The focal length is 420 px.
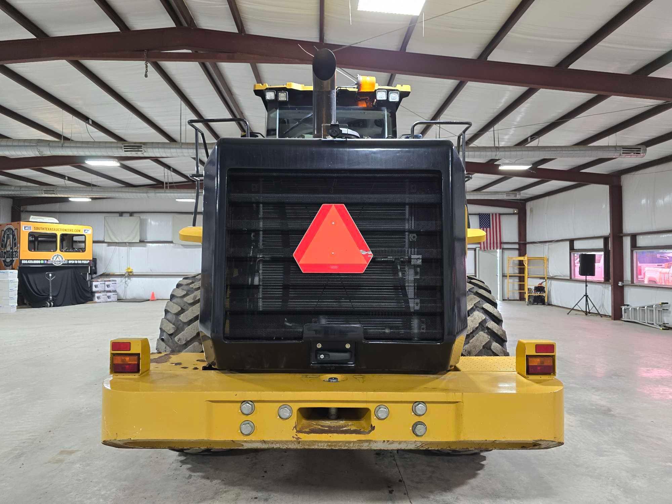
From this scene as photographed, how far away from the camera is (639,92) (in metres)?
7.51

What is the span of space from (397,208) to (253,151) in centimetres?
92

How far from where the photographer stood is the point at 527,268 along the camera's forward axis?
20.3m

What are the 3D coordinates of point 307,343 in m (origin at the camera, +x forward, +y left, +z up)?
(2.50, 0.17, -0.54)

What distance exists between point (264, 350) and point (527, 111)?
32.4 ft

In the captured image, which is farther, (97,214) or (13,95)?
(97,214)

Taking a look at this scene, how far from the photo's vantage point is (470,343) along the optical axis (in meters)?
3.38

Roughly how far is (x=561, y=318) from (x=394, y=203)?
14.0m

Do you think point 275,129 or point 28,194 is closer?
point 275,129

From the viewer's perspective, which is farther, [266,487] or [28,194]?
[28,194]

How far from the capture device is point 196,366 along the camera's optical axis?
2.73 m

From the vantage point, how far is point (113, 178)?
19.0m

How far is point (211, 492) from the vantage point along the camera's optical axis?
9.94ft

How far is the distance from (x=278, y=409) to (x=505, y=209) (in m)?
22.0

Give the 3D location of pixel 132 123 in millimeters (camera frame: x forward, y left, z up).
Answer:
(11727, 5636, 3575)

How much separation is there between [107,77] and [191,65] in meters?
2.04

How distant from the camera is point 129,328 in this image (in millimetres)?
11273

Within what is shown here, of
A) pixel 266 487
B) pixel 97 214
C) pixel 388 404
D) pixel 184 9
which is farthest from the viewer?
pixel 97 214

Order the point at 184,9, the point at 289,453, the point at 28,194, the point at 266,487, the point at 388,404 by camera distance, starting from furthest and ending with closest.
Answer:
the point at 28,194 → the point at 184,9 → the point at 289,453 → the point at 266,487 → the point at 388,404

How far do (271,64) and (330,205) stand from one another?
22.4ft

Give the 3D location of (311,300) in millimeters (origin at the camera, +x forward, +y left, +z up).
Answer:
(2523, 145, -290)

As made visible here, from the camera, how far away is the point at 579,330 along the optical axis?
38.0ft

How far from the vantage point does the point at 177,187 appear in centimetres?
2061
